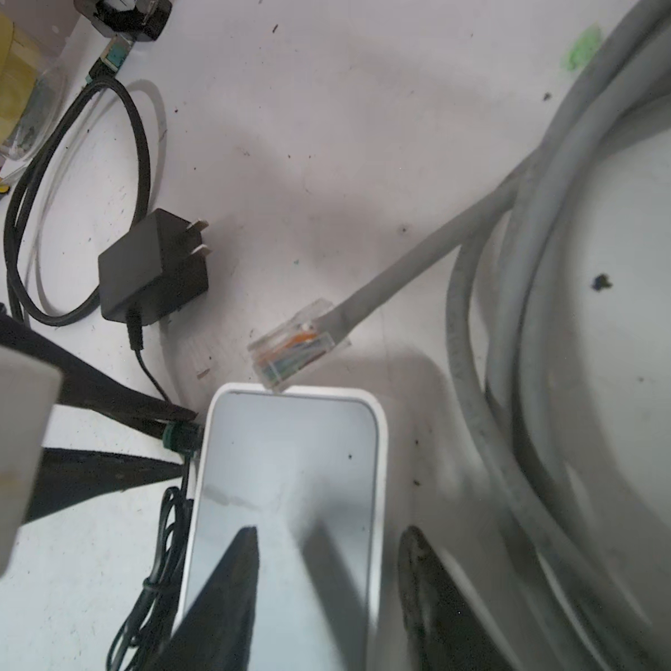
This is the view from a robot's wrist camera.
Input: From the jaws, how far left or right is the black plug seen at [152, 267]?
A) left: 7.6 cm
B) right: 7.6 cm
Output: A)
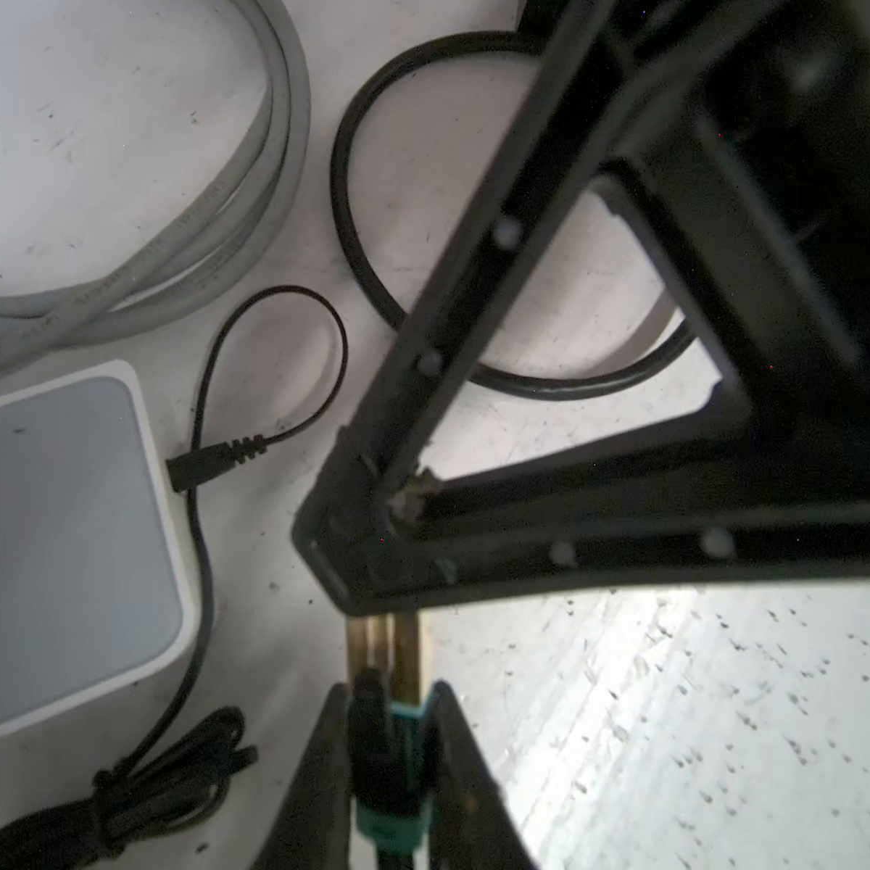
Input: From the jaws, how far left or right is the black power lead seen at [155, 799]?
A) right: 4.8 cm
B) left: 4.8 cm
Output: B)
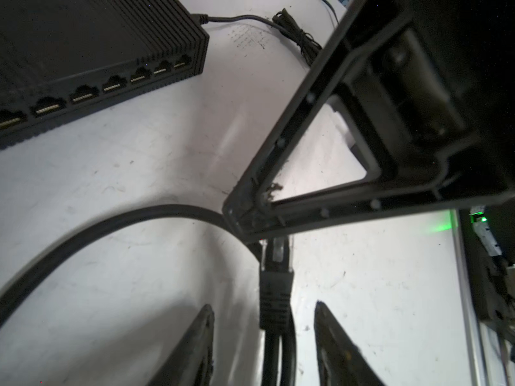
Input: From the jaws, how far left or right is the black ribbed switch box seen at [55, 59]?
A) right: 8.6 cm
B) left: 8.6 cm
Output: B)
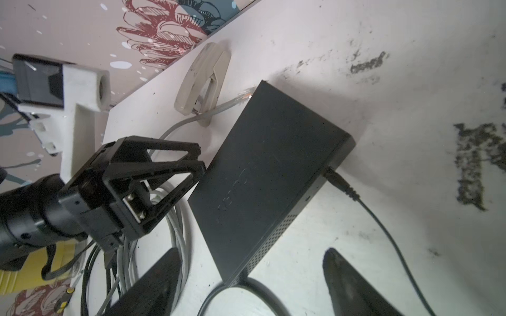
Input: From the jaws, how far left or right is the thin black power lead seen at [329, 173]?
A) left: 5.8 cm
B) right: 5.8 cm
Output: B)
